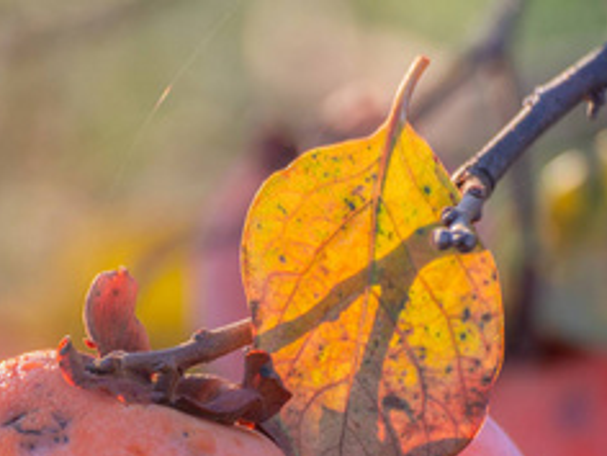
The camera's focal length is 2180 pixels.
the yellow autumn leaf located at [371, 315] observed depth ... 15 inches.
